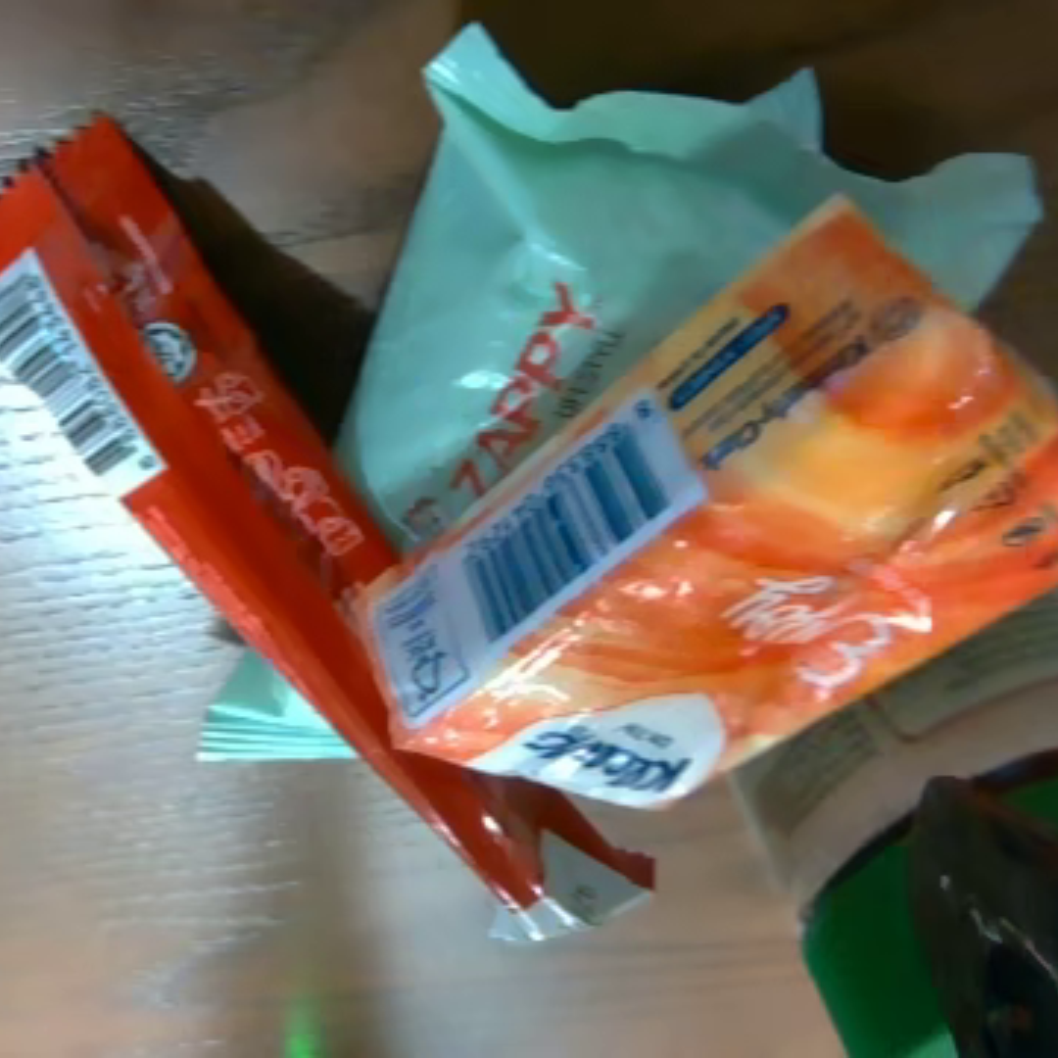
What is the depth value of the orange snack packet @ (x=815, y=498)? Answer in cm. 9.0 cm
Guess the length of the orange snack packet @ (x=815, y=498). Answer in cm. 7.1 cm
